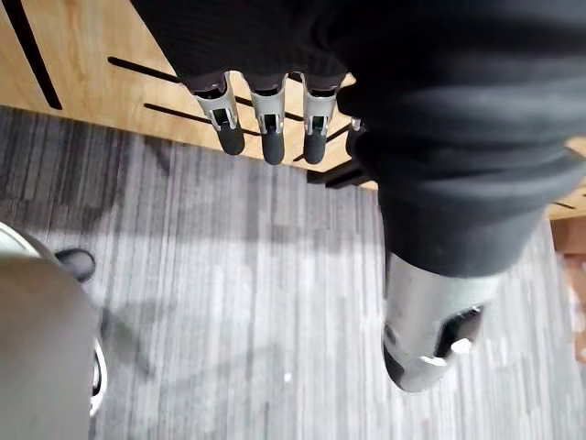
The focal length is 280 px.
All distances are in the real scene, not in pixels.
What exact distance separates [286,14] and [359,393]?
0.971 metres

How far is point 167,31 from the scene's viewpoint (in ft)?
0.252

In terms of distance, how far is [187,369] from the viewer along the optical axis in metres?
0.620

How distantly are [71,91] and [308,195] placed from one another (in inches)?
22.63

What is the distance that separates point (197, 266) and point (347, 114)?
646 mm

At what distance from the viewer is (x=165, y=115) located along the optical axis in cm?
49.1

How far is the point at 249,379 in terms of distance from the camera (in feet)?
2.263

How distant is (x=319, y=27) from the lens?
0.065 meters

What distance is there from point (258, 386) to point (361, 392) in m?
0.342

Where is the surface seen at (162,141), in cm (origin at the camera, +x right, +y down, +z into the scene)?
(-32.4, -20.3, 65.1)

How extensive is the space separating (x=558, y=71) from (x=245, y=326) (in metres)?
0.733

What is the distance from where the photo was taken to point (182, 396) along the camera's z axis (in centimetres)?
61.0

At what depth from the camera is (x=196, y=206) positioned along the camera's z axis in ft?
2.203

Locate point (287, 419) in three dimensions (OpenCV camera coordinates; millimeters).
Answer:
(-33, 499, 725)

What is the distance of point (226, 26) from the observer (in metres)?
0.074

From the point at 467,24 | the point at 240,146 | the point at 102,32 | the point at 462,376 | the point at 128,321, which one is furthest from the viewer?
the point at 462,376

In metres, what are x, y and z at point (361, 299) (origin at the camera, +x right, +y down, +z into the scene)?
(0.197, 0.230, 0.898)

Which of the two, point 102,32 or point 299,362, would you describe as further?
point 299,362

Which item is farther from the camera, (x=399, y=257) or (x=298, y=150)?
(x=298, y=150)

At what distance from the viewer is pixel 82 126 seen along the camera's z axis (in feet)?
1.896

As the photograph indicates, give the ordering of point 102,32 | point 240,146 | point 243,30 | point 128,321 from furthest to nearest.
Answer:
point 128,321, point 102,32, point 240,146, point 243,30

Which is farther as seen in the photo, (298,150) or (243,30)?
(298,150)

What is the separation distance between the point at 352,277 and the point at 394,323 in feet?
2.654
